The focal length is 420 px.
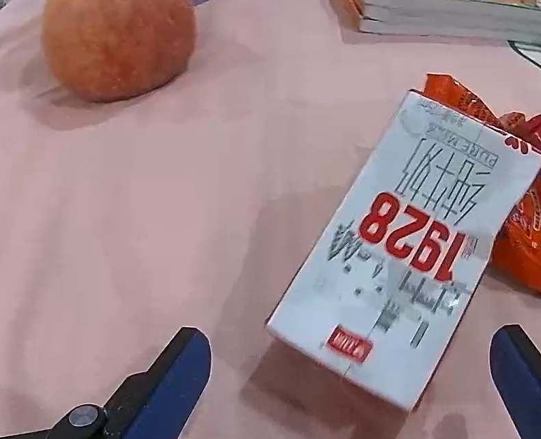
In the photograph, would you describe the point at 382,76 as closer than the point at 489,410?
No

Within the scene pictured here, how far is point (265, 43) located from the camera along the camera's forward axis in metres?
0.25

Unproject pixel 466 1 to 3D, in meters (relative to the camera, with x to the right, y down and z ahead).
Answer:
(0.131, -0.155, 0.243)

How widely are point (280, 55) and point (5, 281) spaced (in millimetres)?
193

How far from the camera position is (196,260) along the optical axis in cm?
15.5

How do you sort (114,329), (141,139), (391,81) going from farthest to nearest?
1. (391,81)
2. (141,139)
3. (114,329)

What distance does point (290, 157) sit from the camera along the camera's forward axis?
0.19m

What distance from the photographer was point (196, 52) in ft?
0.82

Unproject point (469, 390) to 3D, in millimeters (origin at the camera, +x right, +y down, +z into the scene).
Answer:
(63, 57, 118)

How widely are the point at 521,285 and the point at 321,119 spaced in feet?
0.40

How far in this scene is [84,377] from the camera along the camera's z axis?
0.13 m

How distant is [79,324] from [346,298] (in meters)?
0.10

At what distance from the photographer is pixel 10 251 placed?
159 mm

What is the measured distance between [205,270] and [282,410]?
0.06 m

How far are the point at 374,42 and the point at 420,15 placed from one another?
4.0 cm

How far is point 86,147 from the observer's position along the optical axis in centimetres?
19.7

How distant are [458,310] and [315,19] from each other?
240 millimetres

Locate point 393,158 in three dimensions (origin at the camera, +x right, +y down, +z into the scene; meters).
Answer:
(0.035, -0.017, 0.115)

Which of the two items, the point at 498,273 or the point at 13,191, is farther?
the point at 13,191

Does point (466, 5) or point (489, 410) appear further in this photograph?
point (466, 5)

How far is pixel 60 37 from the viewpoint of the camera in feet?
0.63

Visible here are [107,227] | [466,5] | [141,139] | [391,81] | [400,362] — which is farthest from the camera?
[466,5]

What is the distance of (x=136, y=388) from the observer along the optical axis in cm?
8.6
